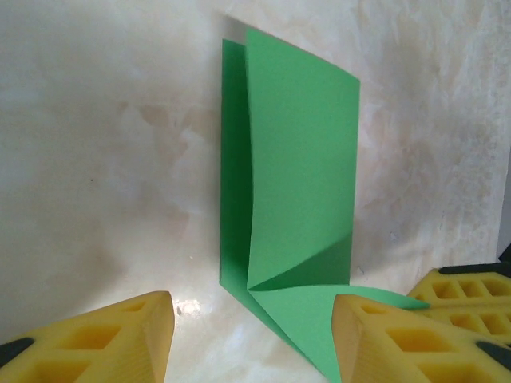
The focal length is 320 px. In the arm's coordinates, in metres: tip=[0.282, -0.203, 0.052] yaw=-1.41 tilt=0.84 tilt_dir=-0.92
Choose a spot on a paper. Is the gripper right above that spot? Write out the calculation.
Paper: pixel (290, 104)
Where the gripper would land: (183, 275)
Gap right in the picture ≈ 0.053 m
Gap up in the picture ≈ 0.070 m
Picture right, in the arm's axes = (cos(yaw), sin(yaw)) = (cos(-1.41), sin(-1.41)) = (0.160, -0.987)
Picture up, in the arm's axes = (-sin(yaw), cos(yaw)) = (0.987, 0.160)
Move = gap right × picture right + gap up × picture up = 0.053 × (0.160, -0.987) + 0.070 × (0.987, 0.160) = (0.078, -0.041) m
Goal = tip + move = (0.282, -0.203) + (0.078, -0.041) = (0.360, -0.244) m
Length of the move = √(0.078² + (-0.041)²) = 0.088 m
Lined up (within 0.02 m)? 0.088 ≥ 0.02, so no
